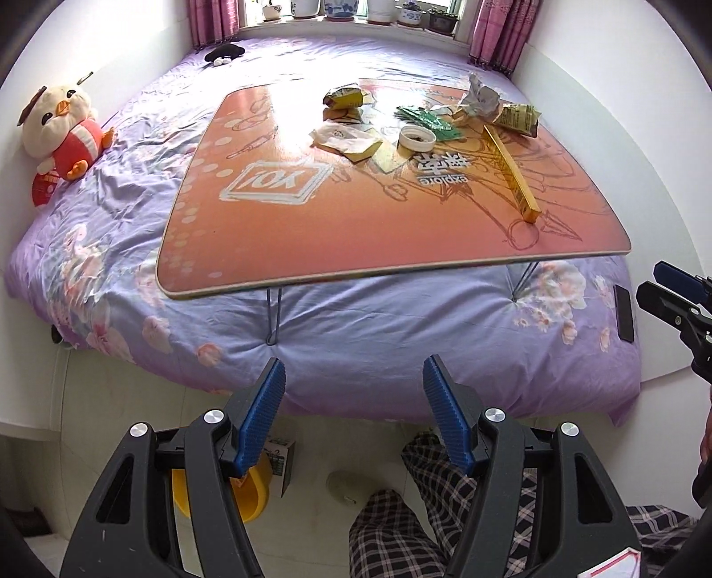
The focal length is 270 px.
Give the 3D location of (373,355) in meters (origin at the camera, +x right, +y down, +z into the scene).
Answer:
(0.027, 0.094, 0.402)

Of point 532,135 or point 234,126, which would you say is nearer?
point 234,126

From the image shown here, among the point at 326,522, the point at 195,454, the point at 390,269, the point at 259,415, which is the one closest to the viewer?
the point at 195,454

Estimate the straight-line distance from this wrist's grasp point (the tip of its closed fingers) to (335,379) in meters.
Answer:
0.280

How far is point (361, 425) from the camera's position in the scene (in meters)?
0.799

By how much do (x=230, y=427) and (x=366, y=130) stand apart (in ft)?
0.992

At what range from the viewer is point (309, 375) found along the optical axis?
396 mm

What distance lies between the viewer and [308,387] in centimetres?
39.8

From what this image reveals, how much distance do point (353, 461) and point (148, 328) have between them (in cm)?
69.6

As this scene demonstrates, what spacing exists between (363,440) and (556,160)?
874mm

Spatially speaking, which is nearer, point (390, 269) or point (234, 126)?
point (390, 269)

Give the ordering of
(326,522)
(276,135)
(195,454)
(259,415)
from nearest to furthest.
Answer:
1. (195,454)
2. (259,415)
3. (276,135)
4. (326,522)

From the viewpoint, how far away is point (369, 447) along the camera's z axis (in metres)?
0.771

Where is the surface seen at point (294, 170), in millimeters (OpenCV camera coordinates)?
(-55, -111, 226)

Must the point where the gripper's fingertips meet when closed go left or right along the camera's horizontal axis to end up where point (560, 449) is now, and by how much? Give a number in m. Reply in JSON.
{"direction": "right", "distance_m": 0.061}

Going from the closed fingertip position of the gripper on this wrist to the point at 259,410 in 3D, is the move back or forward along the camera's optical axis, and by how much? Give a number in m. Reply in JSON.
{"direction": "back", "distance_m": 0.045}

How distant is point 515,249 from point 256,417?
22.6cm

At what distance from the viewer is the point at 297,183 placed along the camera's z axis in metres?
0.218

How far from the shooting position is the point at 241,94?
32.1cm

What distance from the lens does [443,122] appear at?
0.917 ft

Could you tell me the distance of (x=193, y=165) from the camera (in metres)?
0.230

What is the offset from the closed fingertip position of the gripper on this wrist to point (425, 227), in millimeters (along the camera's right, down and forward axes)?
(55, -86, 74)

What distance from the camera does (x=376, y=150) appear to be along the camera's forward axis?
9.78 inches

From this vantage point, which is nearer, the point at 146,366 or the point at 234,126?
the point at 234,126

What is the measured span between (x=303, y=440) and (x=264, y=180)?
0.790 meters

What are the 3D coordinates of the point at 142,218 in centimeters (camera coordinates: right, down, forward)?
(-51.1, -18.0, 49.2)

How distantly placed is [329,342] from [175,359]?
0.921 ft
